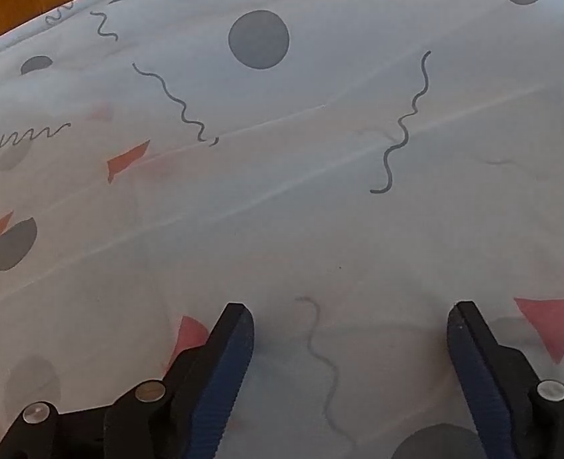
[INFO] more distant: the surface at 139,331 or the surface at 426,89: the surface at 426,89
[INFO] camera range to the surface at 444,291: 12 cm
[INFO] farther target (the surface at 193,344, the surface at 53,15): the surface at 53,15
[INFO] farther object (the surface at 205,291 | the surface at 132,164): the surface at 132,164
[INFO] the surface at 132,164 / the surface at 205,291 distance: 9 cm
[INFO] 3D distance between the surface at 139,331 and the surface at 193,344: 2 cm
